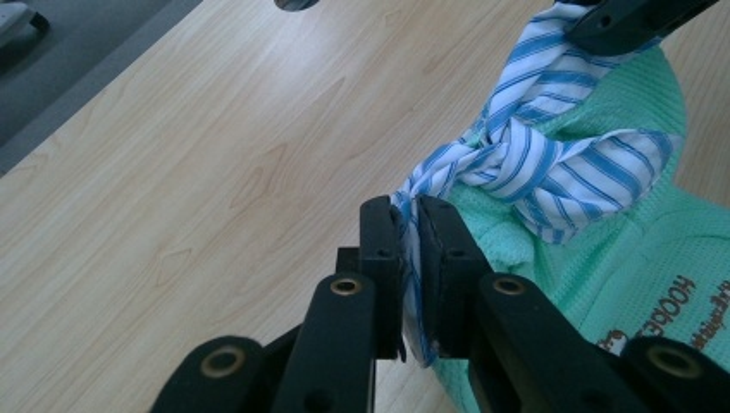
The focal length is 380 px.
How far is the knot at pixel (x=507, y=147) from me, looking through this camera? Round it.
10 cm
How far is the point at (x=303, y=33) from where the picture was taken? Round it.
32 cm
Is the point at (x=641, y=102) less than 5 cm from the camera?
no
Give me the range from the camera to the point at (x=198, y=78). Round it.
32 cm
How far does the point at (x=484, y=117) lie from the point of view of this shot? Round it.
10 cm
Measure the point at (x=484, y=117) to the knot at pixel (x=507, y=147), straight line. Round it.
1 cm
